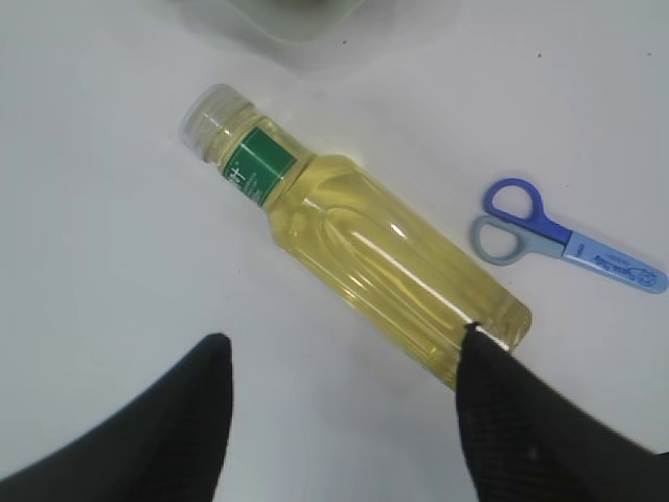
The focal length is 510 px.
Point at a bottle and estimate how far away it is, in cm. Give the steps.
Pixel: (370, 248)
Edge pixels: (196, 101), (463, 326)
Span in the image = √((463 − 196)² + (326 − 101)²) = 349 px
True span ≈ 18.1 cm
Depth = focal length × true span ÷ span in the image = 510 × 18.1 ÷ 349 = 26.4 cm
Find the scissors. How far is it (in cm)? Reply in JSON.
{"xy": [539, 235], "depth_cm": 30.8}
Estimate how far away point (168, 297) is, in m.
0.32
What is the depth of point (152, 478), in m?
0.07
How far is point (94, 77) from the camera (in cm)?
30.5
